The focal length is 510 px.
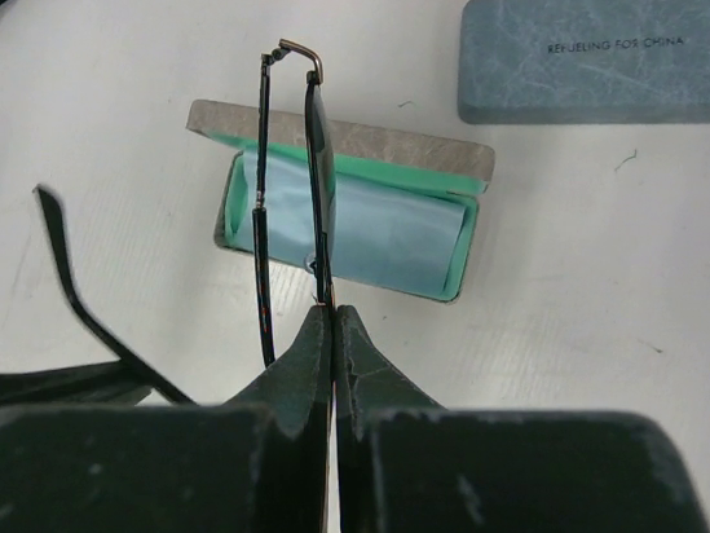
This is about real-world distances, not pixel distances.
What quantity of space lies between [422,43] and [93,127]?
24.1 cm

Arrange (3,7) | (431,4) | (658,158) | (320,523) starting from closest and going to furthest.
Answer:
(320,523)
(658,158)
(431,4)
(3,7)

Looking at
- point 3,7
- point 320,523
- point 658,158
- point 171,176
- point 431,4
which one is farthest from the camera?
point 3,7

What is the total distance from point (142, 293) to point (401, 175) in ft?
0.66

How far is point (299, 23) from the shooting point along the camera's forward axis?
335mm

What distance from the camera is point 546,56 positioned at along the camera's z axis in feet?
0.90

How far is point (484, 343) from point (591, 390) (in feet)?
0.22

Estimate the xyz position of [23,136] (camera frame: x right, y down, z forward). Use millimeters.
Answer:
(-251, -99, 371)

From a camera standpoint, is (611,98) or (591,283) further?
(591,283)

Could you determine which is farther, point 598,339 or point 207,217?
point 207,217

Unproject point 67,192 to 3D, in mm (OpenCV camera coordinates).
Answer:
(-212, -55, 363)

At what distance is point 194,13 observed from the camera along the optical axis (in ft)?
1.14

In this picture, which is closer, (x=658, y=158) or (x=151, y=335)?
(x=658, y=158)

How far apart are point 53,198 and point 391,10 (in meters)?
0.28

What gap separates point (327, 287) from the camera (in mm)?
137

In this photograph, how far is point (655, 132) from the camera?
0.29 metres

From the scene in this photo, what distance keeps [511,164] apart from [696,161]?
102 millimetres

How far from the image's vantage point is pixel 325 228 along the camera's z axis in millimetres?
130

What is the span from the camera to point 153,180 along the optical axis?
352mm

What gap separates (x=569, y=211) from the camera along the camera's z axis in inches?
11.92

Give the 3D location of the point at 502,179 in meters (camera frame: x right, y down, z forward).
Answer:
(0.090, -0.053, 0.310)

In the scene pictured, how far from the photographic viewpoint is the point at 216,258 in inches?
13.47

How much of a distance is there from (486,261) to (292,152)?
13.5 centimetres
